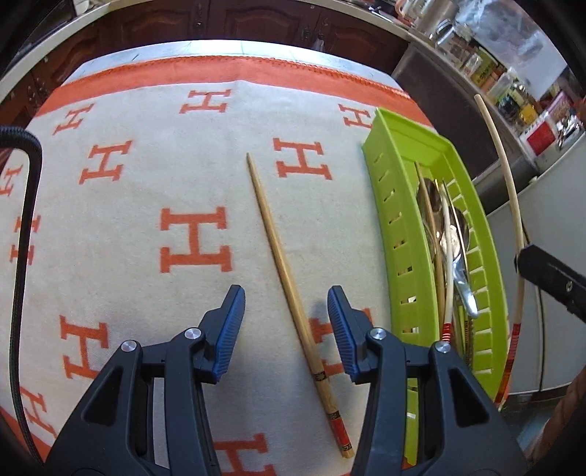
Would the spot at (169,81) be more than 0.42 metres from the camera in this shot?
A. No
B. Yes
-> A. No
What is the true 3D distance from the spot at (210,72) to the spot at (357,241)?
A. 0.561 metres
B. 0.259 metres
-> B. 0.259 metres
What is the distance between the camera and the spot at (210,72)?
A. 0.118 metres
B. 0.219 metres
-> B. 0.219 metres
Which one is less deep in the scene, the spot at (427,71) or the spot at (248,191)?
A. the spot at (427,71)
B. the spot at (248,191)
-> B. the spot at (248,191)
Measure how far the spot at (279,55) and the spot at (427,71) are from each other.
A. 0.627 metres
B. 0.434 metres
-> A. 0.627 metres
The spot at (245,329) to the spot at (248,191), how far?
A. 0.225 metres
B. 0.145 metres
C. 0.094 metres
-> C. 0.094 metres
